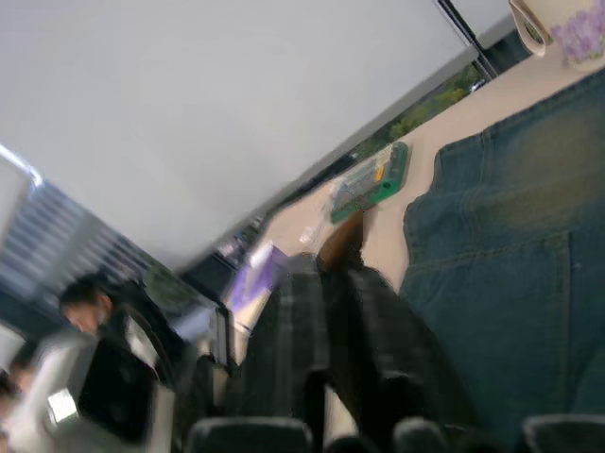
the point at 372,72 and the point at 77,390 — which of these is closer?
the point at 77,390

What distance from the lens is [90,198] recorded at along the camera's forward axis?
128.0 cm

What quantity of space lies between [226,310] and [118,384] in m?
0.085

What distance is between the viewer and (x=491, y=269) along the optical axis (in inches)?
12.14

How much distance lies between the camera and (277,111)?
859 mm

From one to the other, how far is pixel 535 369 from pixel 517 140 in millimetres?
253

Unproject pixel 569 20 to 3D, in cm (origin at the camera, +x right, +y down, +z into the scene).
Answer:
(25.0, -19.1, 34.2)

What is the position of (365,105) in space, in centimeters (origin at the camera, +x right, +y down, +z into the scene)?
(13.1, -24.5, 75.9)

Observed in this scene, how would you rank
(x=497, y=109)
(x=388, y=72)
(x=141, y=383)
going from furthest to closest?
(x=388, y=72) > (x=497, y=109) > (x=141, y=383)

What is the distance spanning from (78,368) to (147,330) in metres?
0.150

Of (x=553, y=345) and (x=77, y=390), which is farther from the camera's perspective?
(x=553, y=345)

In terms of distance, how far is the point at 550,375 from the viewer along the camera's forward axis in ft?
0.718

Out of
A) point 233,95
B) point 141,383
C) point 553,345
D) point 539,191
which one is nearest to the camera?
point 141,383

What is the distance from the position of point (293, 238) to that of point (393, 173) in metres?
0.259

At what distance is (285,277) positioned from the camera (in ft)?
0.263

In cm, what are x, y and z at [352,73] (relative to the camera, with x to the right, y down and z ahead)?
(10.0, -29.8, 72.7)

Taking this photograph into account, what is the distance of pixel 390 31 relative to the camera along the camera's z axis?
0.647 metres

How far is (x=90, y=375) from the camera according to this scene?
13.9cm

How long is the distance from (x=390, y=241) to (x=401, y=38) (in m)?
0.399

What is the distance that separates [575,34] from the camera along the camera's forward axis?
348 mm

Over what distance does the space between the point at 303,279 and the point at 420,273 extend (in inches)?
12.67

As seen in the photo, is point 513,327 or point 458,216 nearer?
point 513,327

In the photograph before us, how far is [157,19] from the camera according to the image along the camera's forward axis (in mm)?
816
